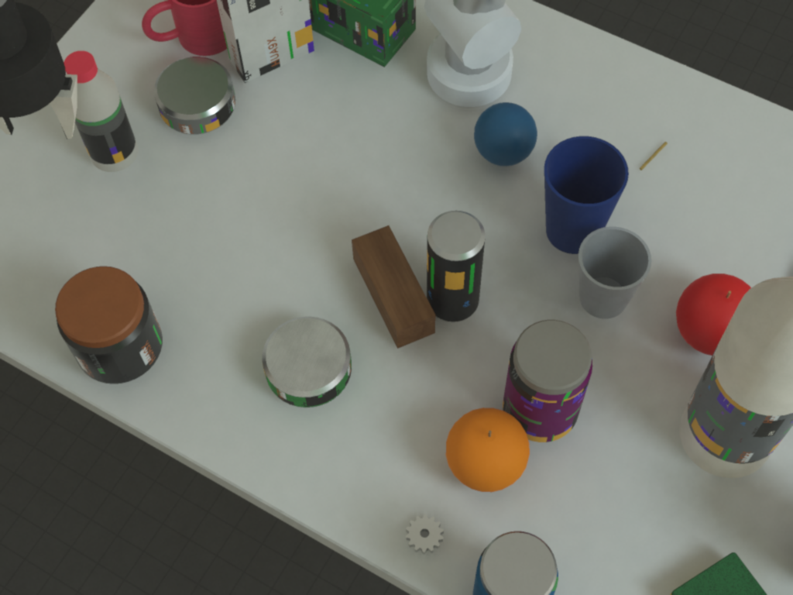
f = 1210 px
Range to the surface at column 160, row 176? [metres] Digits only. 1.3
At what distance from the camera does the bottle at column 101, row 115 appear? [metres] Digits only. 1.2
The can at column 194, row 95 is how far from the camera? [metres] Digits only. 1.3
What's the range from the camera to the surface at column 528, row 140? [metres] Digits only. 1.3
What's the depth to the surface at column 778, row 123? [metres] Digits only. 1.3
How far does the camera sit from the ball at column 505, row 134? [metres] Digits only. 1.2
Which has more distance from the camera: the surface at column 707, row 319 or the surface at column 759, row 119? surface at column 759, row 119
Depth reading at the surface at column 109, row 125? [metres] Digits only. 1.2
